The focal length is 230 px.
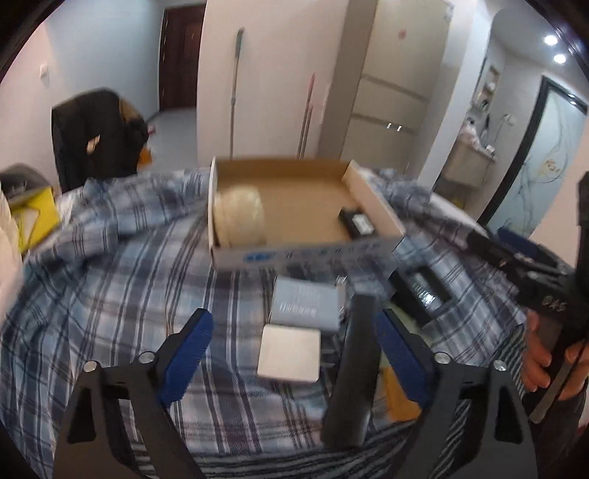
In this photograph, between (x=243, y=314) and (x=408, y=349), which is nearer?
(x=408, y=349)

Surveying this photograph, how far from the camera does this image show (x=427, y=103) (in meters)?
1.04

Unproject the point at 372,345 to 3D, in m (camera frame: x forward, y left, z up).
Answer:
(0.184, -0.071, -0.087)

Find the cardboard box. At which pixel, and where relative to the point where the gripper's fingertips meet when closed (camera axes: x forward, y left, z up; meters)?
[305, 254], offset (0.122, -0.013, 0.028)

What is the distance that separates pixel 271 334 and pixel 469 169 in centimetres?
228.8

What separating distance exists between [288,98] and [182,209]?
1.48 metres

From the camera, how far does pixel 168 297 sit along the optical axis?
0.674ft

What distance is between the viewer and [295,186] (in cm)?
36.9

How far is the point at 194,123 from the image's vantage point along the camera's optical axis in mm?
2623

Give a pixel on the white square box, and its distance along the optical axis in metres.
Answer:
[289,356], 0.171 metres

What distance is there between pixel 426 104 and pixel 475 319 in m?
1.43

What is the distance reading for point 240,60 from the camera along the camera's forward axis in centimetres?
108.6

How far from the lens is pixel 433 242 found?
0.34 meters

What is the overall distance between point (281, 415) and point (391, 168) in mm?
1608

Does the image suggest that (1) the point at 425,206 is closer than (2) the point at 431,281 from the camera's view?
No

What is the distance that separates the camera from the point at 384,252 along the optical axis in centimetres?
29.7

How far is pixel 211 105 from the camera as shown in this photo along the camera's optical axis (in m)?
1.28

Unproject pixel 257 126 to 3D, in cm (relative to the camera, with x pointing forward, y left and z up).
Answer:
(148.4, 27.6, 90.2)
